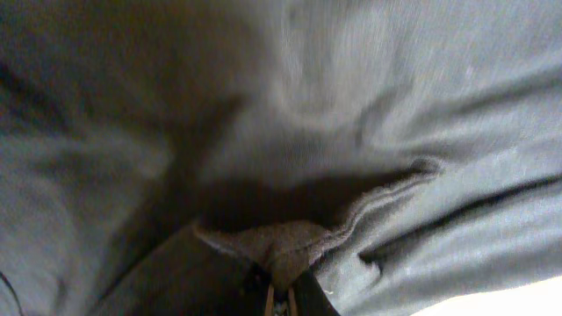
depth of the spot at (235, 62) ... 4 in.
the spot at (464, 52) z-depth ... 5 in.
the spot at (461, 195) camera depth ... 6 in.
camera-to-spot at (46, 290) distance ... 6 in.
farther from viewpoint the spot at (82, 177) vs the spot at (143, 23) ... The spot at (82, 177).
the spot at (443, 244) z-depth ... 7 in.
